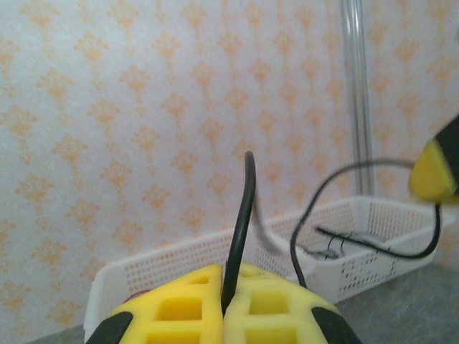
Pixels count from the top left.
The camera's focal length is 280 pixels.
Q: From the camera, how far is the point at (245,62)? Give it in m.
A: Depth: 0.648 m.
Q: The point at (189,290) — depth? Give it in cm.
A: I'd say 7.2 cm.
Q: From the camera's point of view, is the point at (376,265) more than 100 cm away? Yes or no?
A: no
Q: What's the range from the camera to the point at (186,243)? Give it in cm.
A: About 61.6 cm from the camera.
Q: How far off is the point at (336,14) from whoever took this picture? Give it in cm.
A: Roughly 72.8 cm.
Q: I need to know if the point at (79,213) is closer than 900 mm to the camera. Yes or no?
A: yes
